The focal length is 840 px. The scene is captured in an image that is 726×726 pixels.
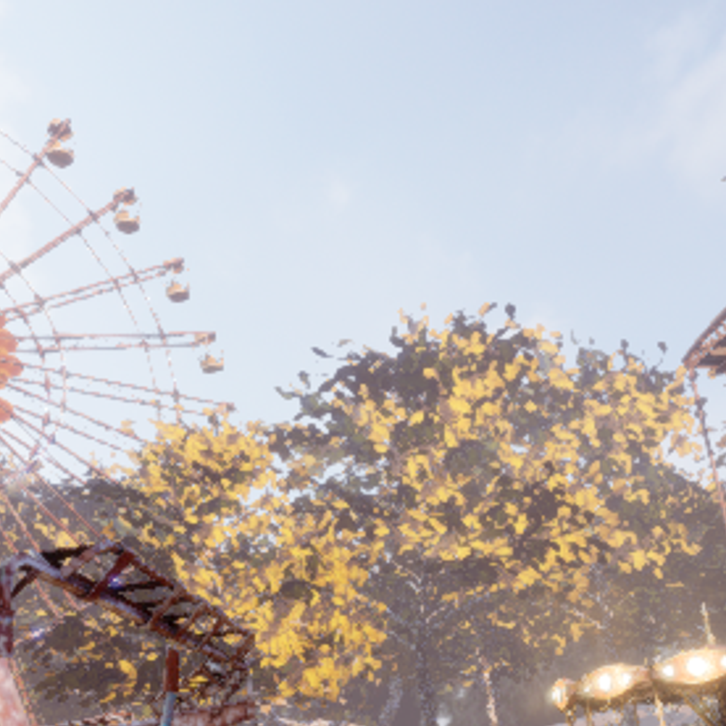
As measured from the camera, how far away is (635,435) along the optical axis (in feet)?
231

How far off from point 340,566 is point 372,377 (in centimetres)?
1824

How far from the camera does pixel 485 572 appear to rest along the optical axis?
4475 cm

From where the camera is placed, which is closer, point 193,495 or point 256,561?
point 193,495

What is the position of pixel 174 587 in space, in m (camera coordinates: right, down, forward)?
(-0.66, 0.81, 2.93)

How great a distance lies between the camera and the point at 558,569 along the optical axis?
52.4m

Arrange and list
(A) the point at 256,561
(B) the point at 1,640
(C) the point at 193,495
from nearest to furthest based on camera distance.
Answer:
(B) the point at 1,640 → (C) the point at 193,495 → (A) the point at 256,561

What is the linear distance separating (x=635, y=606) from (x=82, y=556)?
250ft

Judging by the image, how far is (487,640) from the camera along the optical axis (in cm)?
6504

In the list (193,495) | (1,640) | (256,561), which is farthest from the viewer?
(256,561)

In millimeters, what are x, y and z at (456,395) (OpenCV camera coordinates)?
(5697, 2331, 50588)

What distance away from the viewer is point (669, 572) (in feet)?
221

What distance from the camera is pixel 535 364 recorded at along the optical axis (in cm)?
5300

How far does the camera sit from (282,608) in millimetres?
37151

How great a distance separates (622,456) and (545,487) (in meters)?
24.5

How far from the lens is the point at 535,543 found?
1785 inches

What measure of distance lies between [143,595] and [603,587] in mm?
51102

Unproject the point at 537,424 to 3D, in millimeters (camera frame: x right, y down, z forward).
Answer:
(14676, 5577, 69519)

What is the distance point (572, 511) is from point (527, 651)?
25.4 metres

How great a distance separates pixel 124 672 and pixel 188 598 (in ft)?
102

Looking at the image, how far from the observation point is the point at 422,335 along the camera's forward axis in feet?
175
